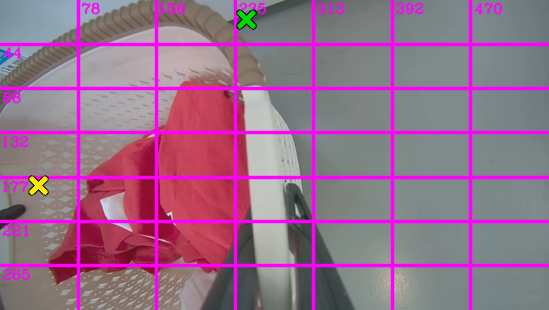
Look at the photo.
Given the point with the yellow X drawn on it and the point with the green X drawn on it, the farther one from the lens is the point with the green X drawn on it.
